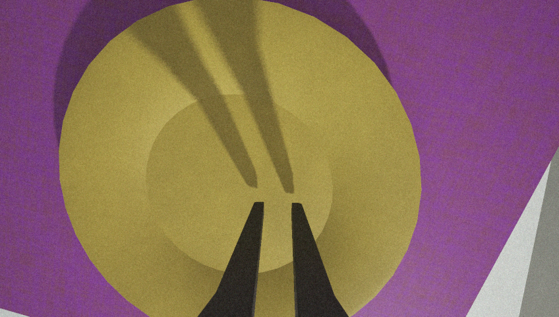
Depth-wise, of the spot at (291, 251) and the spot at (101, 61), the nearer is the spot at (101, 61).
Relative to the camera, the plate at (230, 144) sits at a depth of 13 cm.
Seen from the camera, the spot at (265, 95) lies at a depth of 12 cm.
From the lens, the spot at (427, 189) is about 13 cm away.
